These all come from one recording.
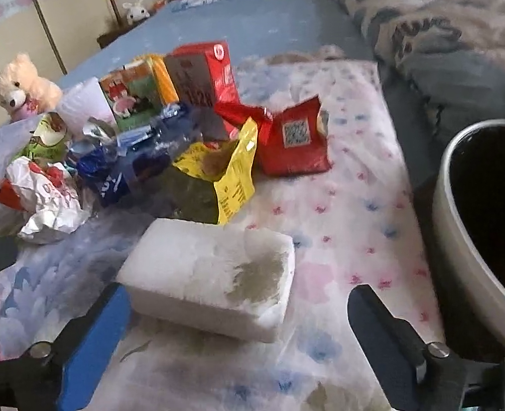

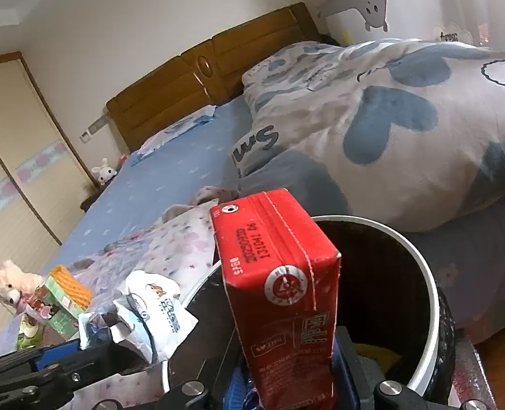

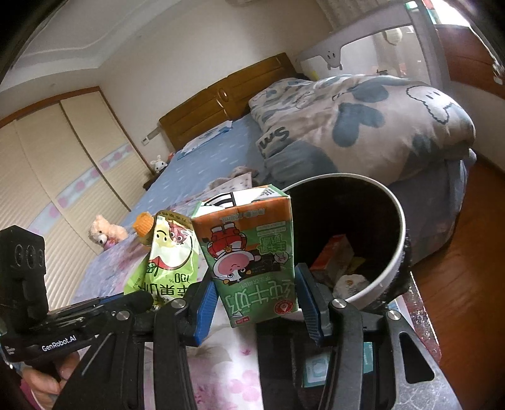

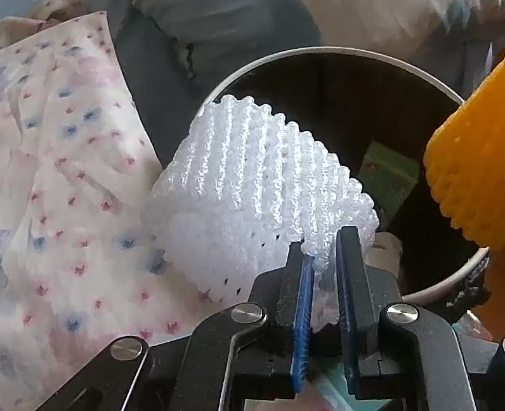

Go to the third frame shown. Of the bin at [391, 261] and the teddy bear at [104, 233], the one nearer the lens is the bin.
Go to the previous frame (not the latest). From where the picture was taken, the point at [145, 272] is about 6 in away.
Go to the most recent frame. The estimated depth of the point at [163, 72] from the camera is 16 in.
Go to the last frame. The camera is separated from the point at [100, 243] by 8 in.
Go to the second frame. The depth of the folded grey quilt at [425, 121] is 11 in.
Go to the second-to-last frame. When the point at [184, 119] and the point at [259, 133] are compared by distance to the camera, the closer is the point at [259, 133].
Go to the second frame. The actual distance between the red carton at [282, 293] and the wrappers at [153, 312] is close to 4 in.
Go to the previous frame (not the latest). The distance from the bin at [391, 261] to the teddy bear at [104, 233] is 36 in.
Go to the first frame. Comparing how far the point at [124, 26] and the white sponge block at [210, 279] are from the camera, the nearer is the white sponge block at [210, 279].
